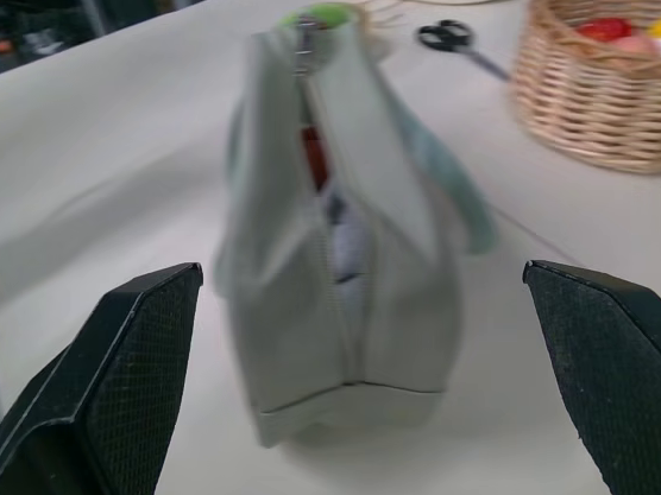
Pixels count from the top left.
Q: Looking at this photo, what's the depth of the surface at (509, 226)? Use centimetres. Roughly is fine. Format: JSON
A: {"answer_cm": 36}
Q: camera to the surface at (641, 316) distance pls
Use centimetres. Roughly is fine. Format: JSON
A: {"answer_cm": 7}
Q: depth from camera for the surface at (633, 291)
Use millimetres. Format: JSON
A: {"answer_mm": 76}
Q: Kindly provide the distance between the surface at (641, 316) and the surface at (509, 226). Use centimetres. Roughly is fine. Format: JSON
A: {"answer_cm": 31}
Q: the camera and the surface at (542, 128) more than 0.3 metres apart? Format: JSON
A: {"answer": true}
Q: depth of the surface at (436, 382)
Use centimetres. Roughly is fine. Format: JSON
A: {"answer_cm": 19}
